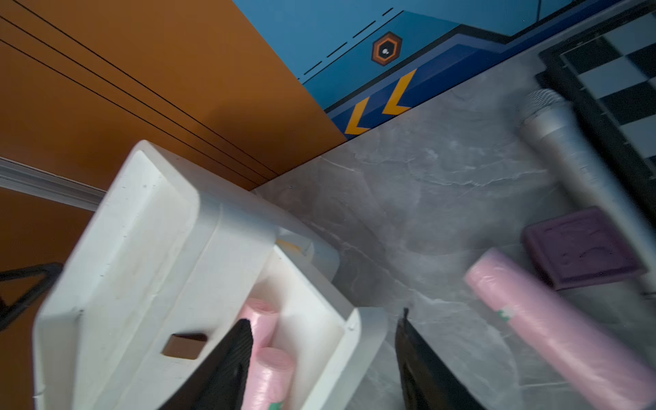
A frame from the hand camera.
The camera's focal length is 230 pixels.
<question>quick check: the pink roll at <593, 360> left or right of the tool tip
A. left B. right</question>
<answer>B</answer>
<question>How far is the grey microphone from the end effector fingertips?
A. 0.607 m B. 0.322 m</question>
<answer>B</answer>
<question>How much do the fingers need to go left or right to get in line with the purple cube?
A. 0.226 m right B. 0.226 m left</question>
<answer>A</answer>
